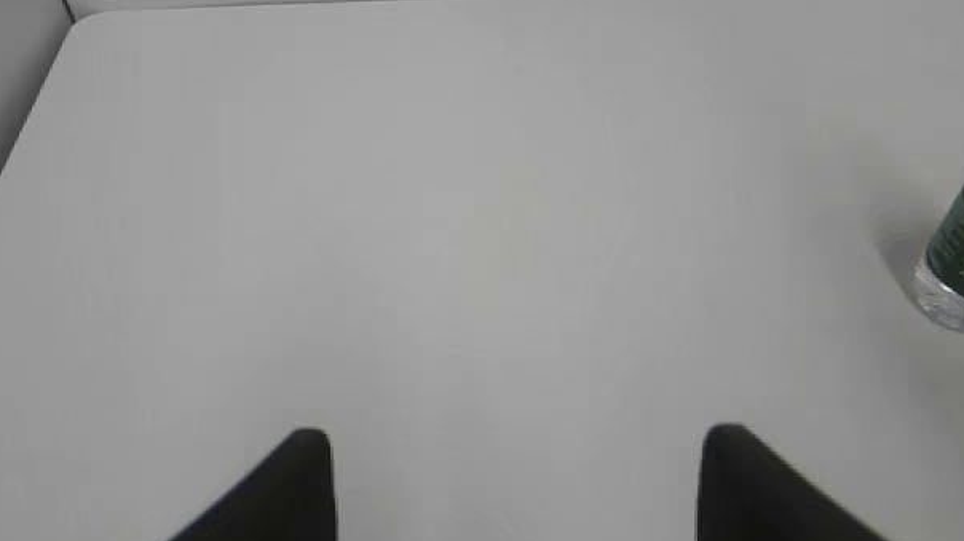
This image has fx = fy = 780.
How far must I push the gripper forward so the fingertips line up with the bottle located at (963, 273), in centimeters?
Approx. 30.3 cm.

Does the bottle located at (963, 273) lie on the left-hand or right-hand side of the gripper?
Right.

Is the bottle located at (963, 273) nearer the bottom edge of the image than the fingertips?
No.

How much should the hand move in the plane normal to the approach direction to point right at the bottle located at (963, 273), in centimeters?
Right by 24.8 cm, down by 8.9 cm.

